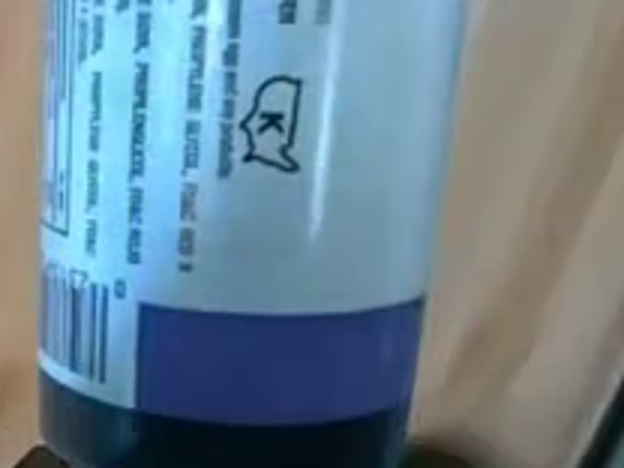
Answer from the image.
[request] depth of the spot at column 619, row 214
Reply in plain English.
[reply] The distance between the lens and the spot at column 619, row 214 is 34.9 centimetres.
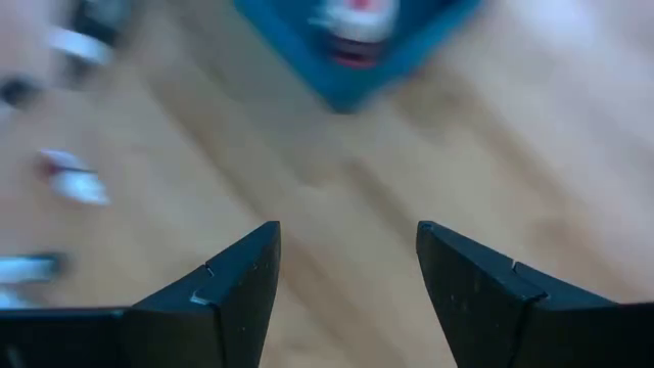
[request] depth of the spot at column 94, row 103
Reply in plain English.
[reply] The distance between the lens and the spot at column 94, row 103 is 25.3 centimetres.
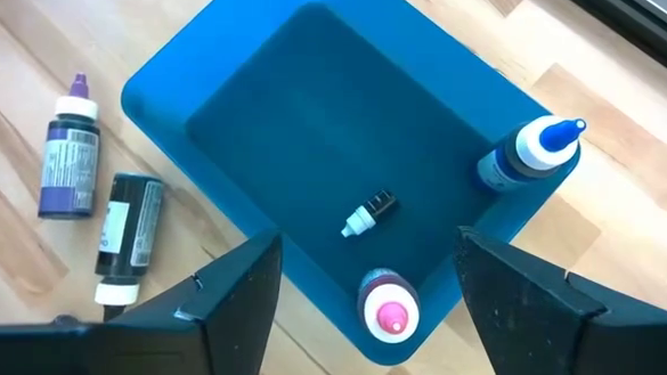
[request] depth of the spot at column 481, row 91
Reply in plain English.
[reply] The distance between the lens and the spot at column 481, row 91 is 26.0 centimetres.
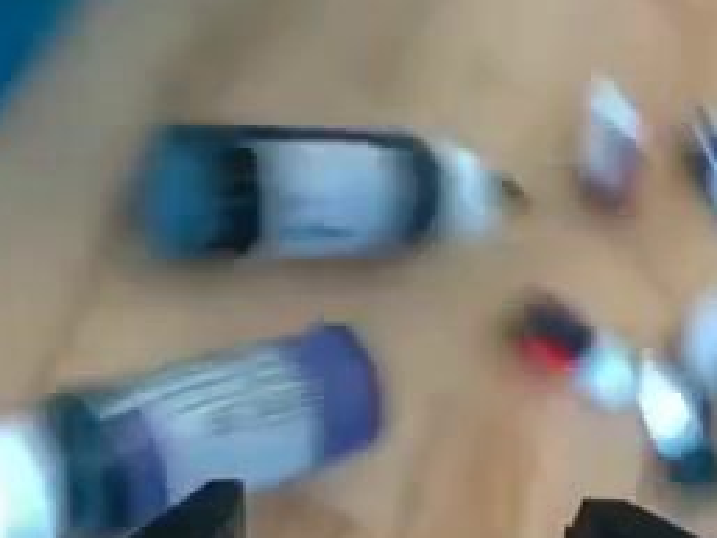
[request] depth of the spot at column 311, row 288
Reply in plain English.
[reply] The distance between the lens and the spot at column 311, row 288 is 24.3 centimetres.
